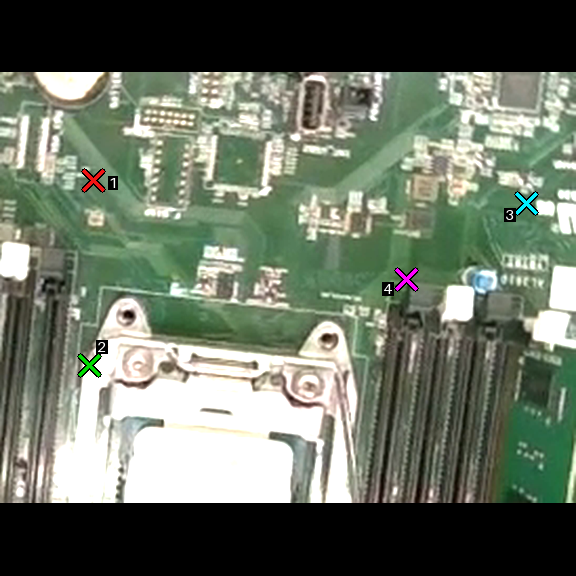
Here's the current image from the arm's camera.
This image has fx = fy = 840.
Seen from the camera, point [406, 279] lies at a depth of 23.6 centimeters.
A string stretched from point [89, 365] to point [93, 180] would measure 5.1 centimeters.
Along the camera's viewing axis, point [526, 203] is 23.9 centimeters out.
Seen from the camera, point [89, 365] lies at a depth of 22.2 centimeters.
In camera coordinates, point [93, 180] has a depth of 22.4 centimeters.
